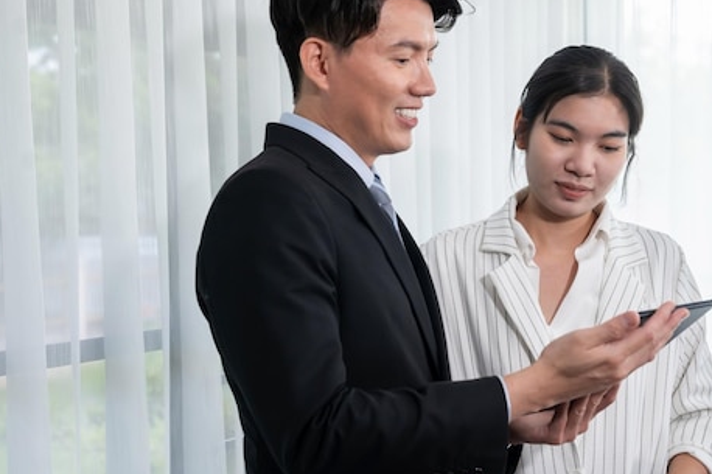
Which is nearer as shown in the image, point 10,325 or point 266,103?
point 10,325

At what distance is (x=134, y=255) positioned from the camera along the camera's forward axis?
1.59m

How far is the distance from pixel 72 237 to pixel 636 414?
3.21 ft

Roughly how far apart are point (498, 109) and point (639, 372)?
4.48ft

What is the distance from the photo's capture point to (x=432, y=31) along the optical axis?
3.97 ft

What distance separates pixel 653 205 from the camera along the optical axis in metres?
2.95

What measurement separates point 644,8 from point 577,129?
1.54m

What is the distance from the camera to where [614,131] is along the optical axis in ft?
5.27

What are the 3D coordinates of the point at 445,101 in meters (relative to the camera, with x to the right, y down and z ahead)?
(0.25, -0.37, 2.51)

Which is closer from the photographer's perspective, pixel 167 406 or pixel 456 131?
pixel 167 406

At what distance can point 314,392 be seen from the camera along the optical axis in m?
0.94

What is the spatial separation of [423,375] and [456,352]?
479mm

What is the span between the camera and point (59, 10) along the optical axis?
1.48m

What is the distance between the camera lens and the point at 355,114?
115 centimetres

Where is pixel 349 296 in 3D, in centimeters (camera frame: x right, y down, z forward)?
(-1, 7, 103)

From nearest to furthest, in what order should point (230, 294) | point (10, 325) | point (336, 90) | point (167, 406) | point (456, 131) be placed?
point (230, 294)
point (336, 90)
point (10, 325)
point (167, 406)
point (456, 131)

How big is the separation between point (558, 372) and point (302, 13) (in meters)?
0.54

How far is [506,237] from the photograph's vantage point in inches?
63.3

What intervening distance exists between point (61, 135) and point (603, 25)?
6.72 ft

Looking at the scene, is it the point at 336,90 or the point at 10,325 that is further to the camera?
the point at 10,325

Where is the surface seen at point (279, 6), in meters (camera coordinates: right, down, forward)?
(-0.10, -0.30, 1.19)

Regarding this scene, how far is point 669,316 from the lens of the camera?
1033 mm

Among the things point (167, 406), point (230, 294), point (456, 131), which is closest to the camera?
point (230, 294)
